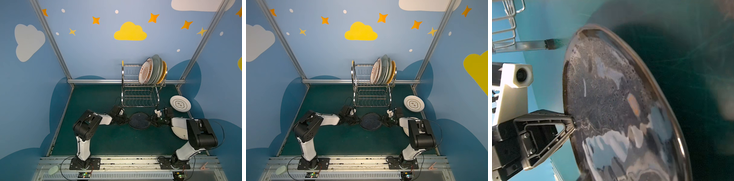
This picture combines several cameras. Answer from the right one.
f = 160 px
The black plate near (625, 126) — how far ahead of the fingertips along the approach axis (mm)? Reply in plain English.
The remaining forward travel before the fingers are even with the black plate near (625, 126) is 20 mm.

